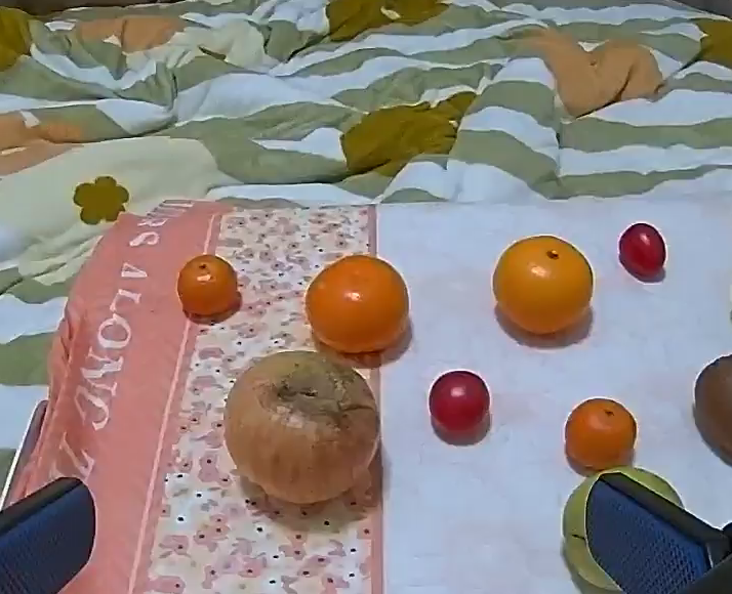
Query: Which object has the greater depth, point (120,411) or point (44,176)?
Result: Point (44,176)
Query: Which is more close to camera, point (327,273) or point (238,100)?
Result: Point (327,273)
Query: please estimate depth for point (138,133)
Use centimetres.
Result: 104.8 cm
